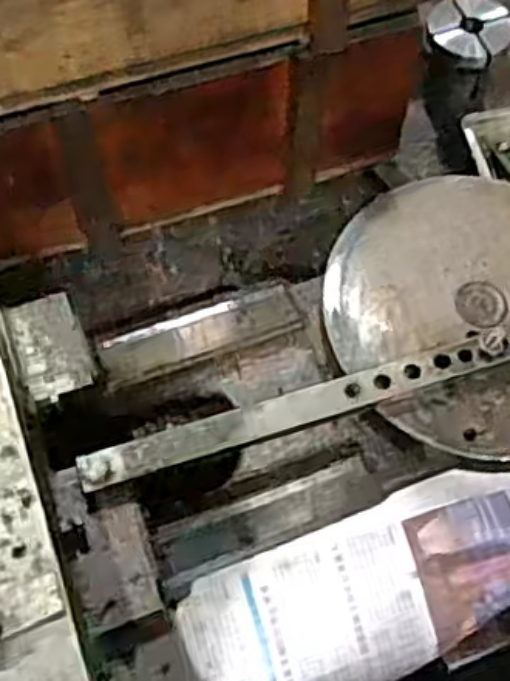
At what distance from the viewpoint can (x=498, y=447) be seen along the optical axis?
50.6 centimetres

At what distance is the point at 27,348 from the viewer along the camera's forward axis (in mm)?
530

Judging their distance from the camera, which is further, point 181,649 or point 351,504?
point 181,649

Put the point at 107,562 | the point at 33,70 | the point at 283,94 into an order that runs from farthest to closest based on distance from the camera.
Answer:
the point at 283,94, the point at 33,70, the point at 107,562

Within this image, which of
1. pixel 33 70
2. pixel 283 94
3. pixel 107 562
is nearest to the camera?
pixel 107 562

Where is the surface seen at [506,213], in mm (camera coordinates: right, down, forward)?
(162, -82, 573)

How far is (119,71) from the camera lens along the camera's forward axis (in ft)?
1.839

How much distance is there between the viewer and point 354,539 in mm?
585

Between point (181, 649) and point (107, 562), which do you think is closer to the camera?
point (107, 562)

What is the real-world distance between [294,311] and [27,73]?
217 mm

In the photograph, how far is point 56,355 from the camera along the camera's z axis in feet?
1.734

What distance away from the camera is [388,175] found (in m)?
0.766

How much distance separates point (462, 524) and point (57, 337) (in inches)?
11.14

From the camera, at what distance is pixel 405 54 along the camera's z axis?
0.637 metres

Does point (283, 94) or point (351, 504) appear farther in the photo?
point (283, 94)

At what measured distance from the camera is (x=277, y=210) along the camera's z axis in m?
0.746

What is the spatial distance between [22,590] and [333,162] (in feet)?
1.441

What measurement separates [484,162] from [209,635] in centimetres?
41.3

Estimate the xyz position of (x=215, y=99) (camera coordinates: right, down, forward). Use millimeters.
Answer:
(-27, -170, 628)

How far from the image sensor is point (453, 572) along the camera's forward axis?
0.592 meters

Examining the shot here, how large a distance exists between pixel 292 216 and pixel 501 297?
248 mm

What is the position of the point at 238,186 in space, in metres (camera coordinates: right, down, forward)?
(-0.013, -0.126, 0.726)

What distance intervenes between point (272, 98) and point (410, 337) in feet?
0.713
